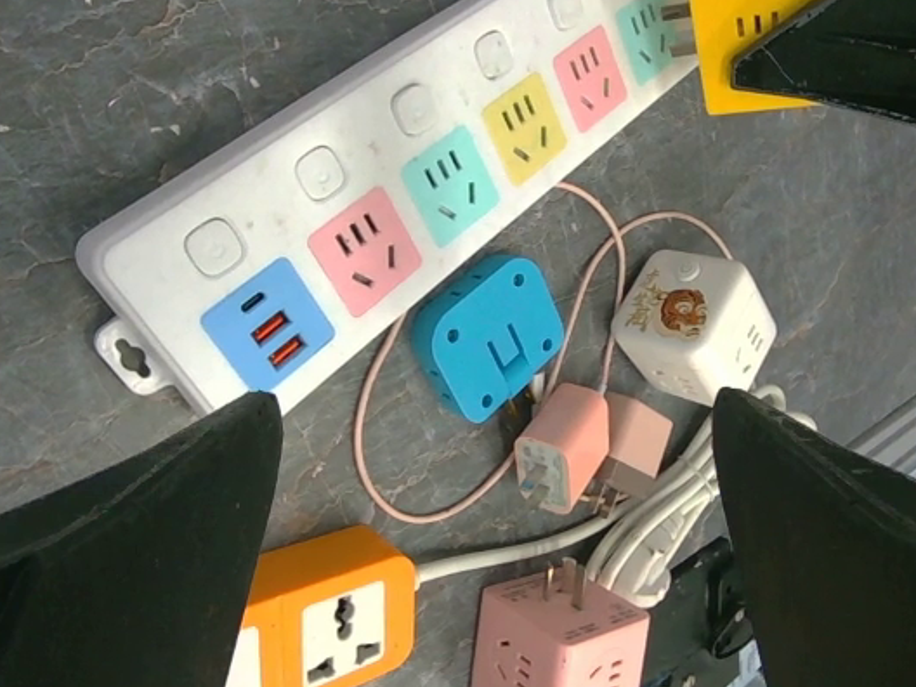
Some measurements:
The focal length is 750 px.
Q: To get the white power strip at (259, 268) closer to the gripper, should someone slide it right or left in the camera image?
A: right
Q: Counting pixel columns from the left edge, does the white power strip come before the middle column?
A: yes
